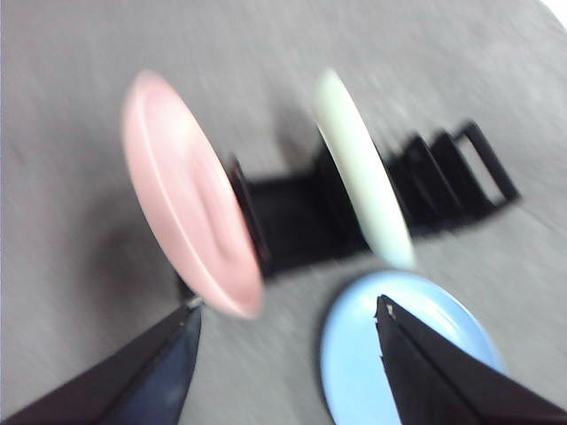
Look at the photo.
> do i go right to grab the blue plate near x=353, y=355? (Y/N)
Y
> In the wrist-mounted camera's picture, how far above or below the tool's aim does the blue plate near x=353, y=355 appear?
down: 20.9 centimeters
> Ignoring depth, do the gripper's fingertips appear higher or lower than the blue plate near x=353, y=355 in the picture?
higher
